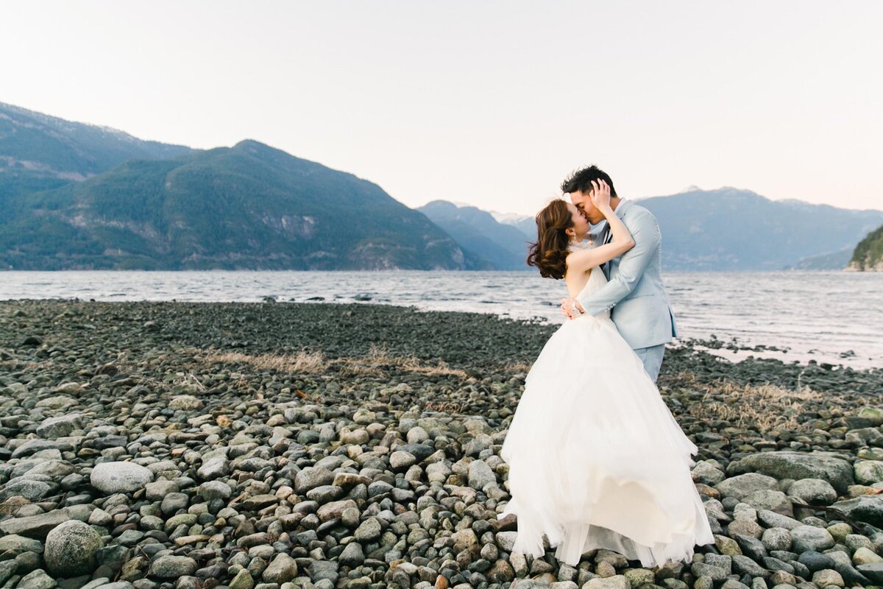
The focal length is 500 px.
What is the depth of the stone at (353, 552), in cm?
400.8
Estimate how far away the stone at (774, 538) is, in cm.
419.1
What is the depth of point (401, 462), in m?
5.73
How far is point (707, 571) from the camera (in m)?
3.73
